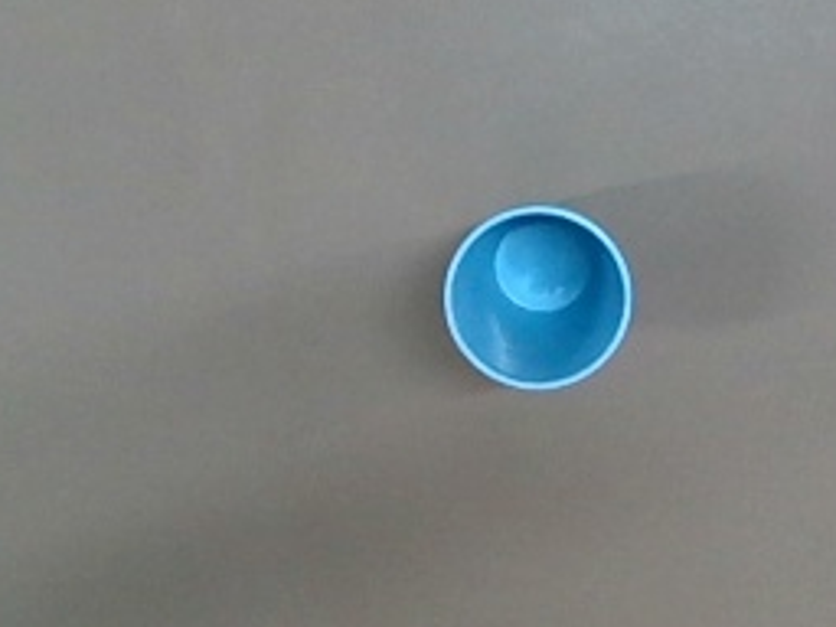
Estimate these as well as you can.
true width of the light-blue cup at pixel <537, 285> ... 3.5 inches.
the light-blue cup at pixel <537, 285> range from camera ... 24.2 inches.
